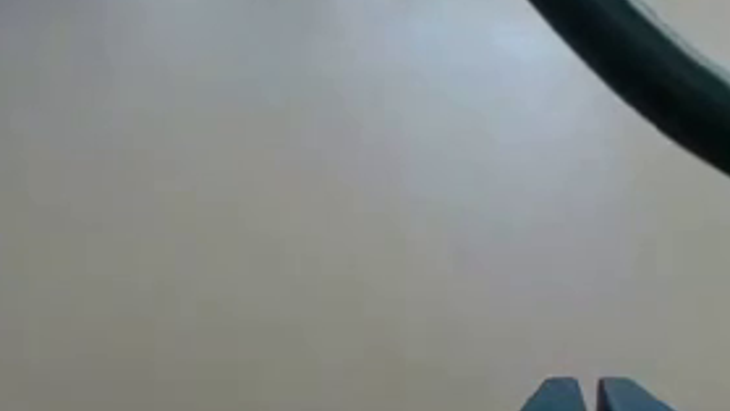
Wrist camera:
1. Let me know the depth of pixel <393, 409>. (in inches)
5.4in from the camera.
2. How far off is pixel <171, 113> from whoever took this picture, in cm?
It's about 24.2cm away.
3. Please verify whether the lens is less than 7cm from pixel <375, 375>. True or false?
false
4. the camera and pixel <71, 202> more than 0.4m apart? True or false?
false
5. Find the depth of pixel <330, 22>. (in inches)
Approximately 11.7in.
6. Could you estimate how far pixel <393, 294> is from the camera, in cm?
The camera is 16.5cm from pixel <393, 294>.
